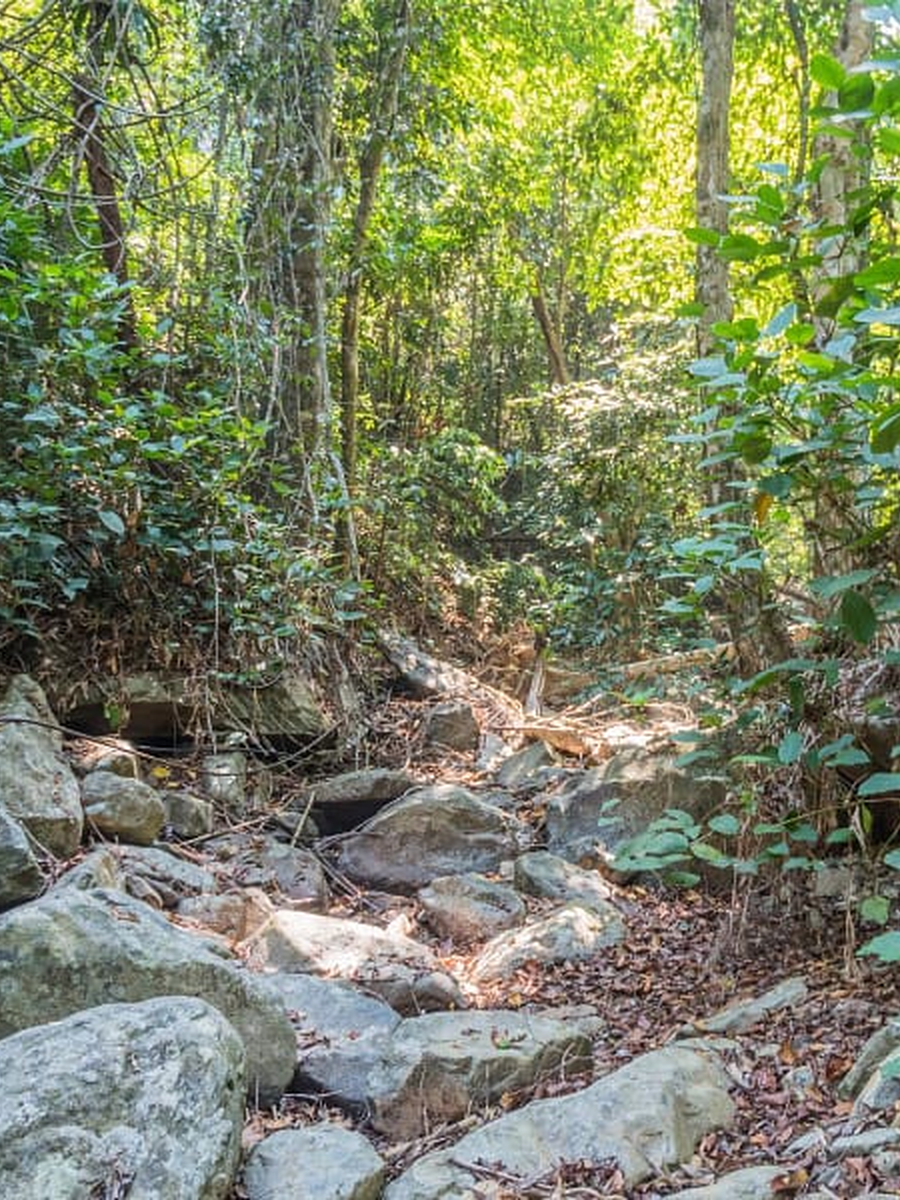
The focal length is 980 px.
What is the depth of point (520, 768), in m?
5.855
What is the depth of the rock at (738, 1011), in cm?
271.5
